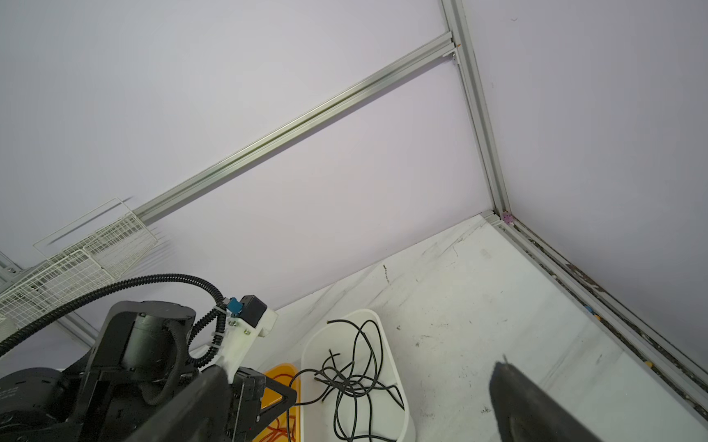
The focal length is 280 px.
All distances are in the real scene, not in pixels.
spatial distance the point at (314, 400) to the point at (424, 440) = 18.4 cm
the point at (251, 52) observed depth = 54.9 cm
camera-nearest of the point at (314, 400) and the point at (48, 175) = the point at (314, 400)
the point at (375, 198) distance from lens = 70.1 cm
